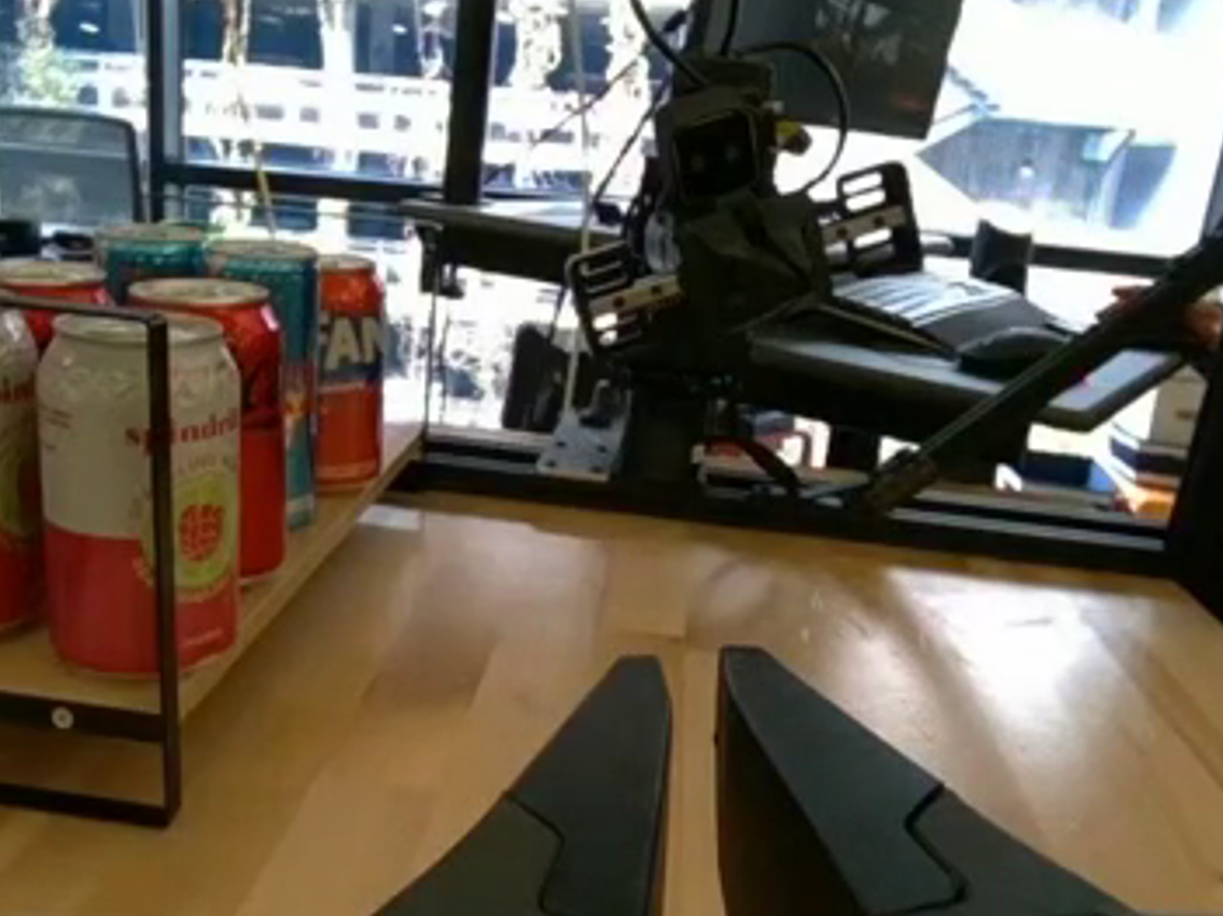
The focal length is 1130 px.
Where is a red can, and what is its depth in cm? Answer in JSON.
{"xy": [353, 301], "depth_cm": 57.6}
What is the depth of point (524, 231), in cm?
117.6
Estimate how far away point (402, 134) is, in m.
3.272
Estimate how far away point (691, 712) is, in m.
0.094
